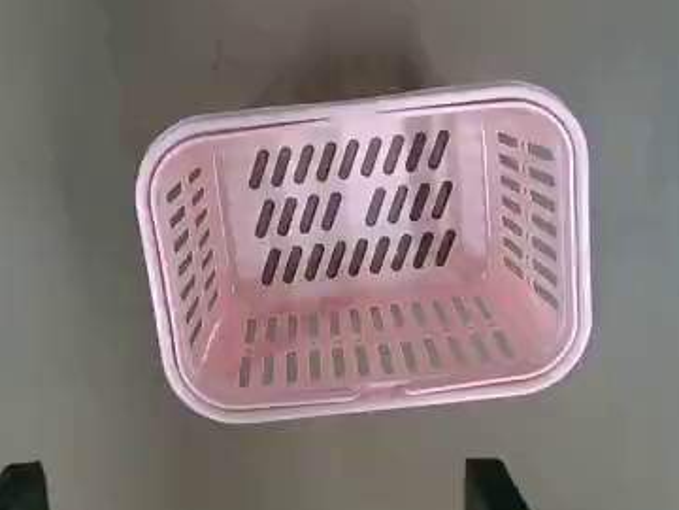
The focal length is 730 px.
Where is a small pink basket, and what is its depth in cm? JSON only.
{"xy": [372, 254], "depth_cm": 61.2}
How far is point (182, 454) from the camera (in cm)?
65.3
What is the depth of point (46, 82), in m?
0.581
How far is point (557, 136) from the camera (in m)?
0.450
